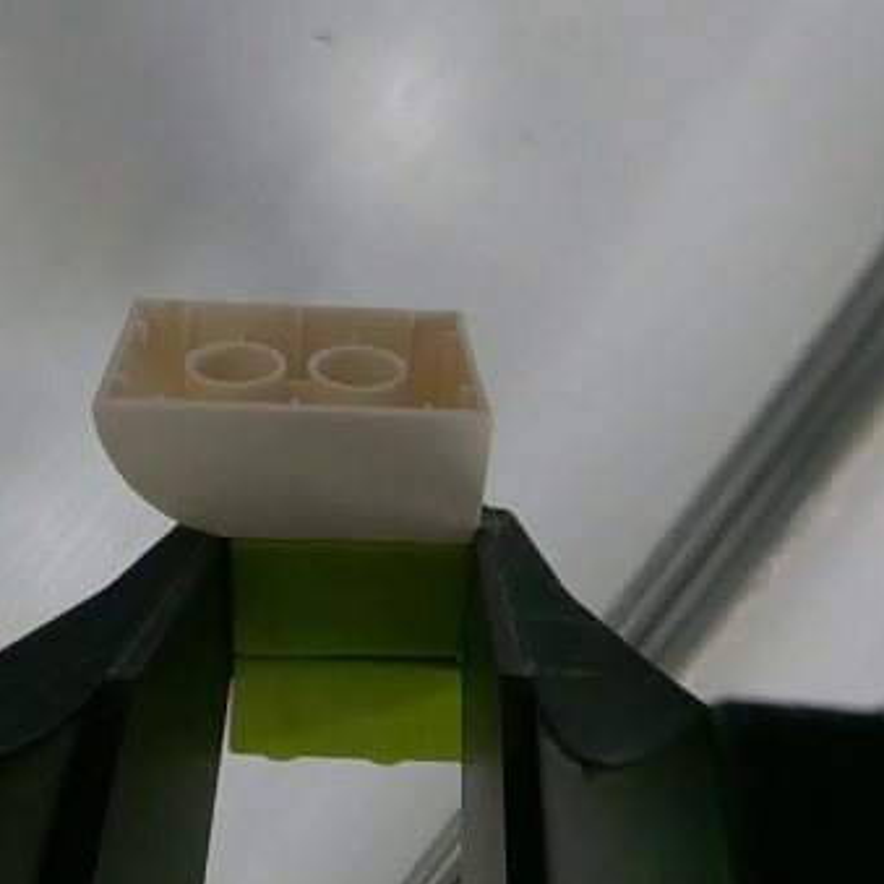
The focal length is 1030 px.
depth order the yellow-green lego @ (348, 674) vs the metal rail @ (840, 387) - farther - the metal rail
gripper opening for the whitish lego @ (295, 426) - 4.7 centimeters
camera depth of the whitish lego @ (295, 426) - 12.3 centimeters
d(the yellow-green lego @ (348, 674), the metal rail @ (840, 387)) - 27.4 centimeters
